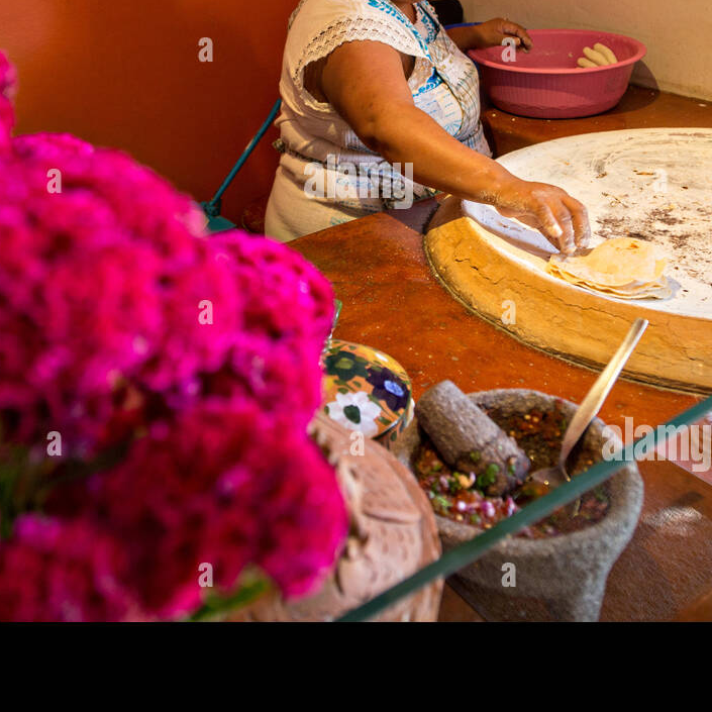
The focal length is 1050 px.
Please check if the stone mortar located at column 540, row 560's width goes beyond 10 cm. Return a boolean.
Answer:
True
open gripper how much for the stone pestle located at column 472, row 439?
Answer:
Roughly 5.4 cm.
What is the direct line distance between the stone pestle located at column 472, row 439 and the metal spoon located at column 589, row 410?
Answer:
~10.7 cm
